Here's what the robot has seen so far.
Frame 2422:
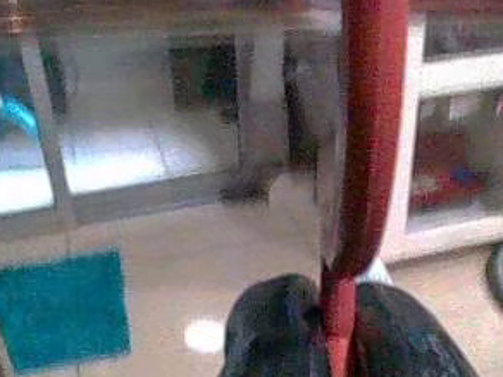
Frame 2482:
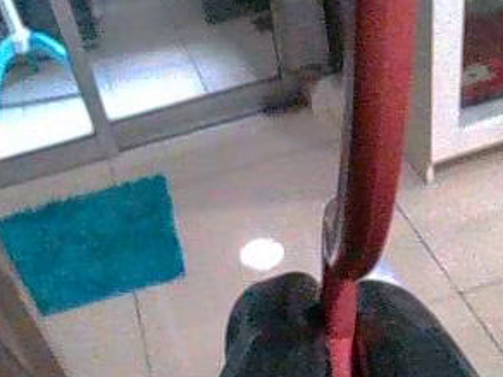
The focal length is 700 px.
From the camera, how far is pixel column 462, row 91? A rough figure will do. 51 inches
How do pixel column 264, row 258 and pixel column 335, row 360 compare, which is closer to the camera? Pixel column 335, row 360
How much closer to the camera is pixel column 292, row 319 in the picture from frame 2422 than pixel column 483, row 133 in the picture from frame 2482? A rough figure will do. 47 inches
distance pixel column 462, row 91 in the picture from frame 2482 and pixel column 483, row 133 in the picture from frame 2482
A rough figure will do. 3 inches
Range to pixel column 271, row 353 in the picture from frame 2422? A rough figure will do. 3 inches
